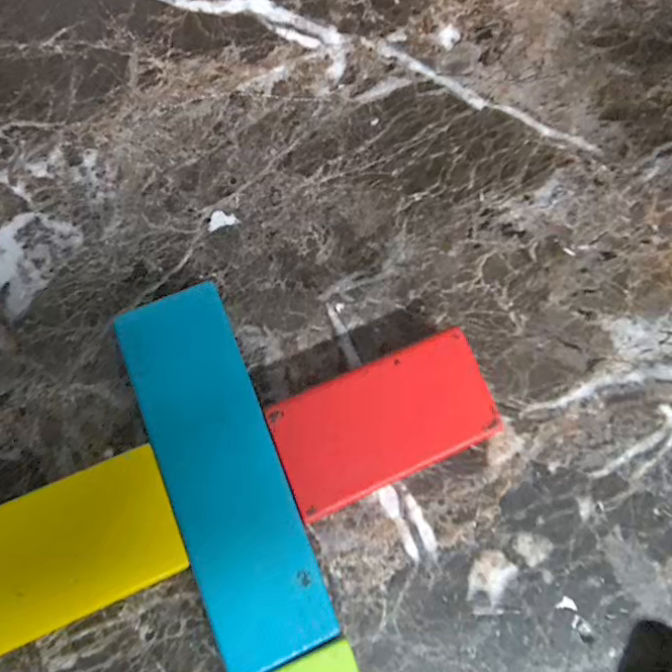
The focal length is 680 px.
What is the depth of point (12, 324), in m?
0.191
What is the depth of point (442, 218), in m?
0.215
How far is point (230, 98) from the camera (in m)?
0.218
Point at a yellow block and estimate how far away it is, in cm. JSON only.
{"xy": [49, 557], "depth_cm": 16.4}
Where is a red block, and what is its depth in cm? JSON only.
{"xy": [405, 409], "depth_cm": 18.3}
